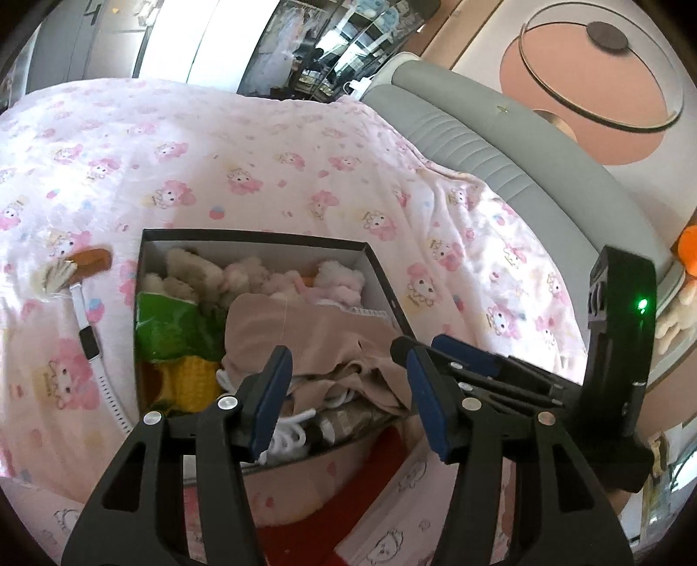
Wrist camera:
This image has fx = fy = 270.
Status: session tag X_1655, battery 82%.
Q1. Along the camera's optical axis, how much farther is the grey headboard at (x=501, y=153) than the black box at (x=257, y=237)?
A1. about 16.1 inches

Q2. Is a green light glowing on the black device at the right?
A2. Yes, it is.

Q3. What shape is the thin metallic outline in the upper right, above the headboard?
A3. It is a round ring.

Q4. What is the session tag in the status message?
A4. X_1655

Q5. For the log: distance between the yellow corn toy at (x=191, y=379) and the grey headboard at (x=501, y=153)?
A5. about 38.2 inches

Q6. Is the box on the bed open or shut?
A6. Open.

